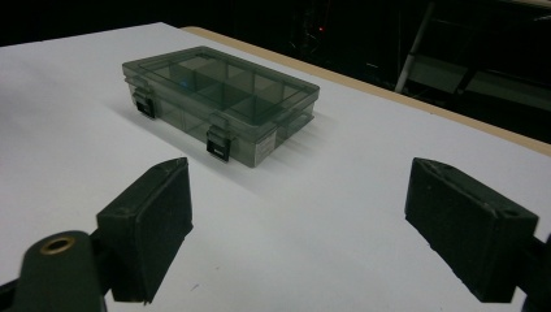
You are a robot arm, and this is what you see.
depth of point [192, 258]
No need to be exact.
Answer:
roughly 201 millimeters
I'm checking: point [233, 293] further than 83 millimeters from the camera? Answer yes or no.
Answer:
yes
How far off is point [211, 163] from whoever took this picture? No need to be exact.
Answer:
roughly 284 millimeters
